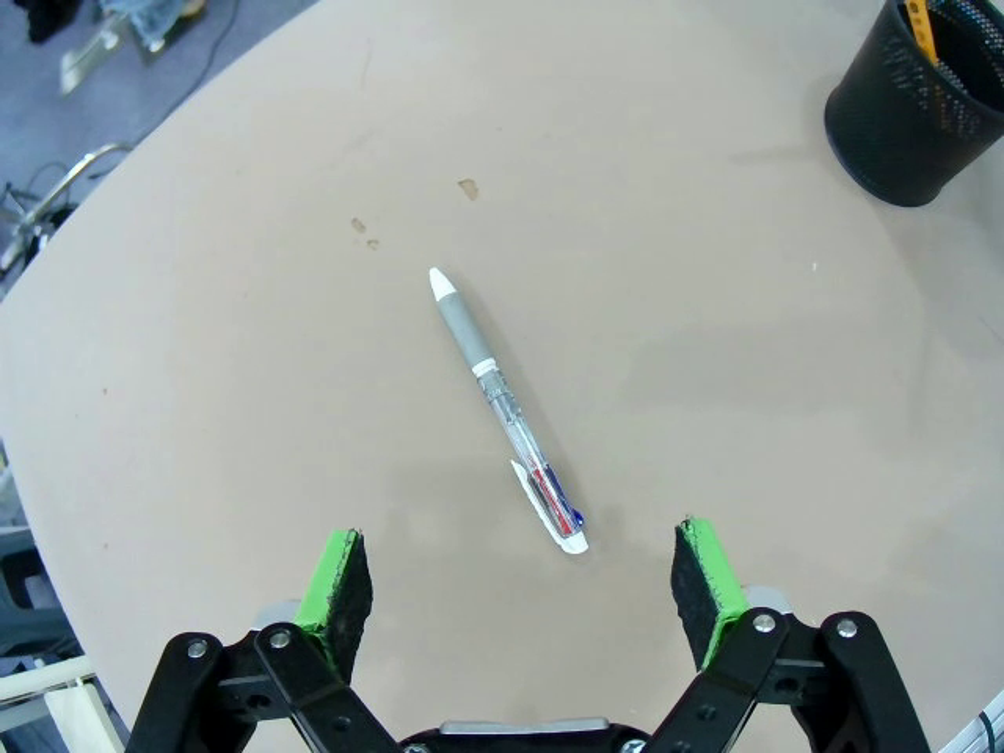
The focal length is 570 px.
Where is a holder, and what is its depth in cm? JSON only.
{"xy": [918, 102], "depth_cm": 16.4}
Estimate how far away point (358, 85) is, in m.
0.281
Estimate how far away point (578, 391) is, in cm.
24.6
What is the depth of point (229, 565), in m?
0.260
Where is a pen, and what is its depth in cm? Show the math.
Pixel: (502, 405)
Edges: (428, 275), (580, 553)
Span in the image = √((580 - 428)² + (553 - 275)²) = 317 px
True span ≈ 14.0 cm
Distance from the camera = focal length × true span / span in the image = 570 × 14.0 / 317 = 25.2 cm
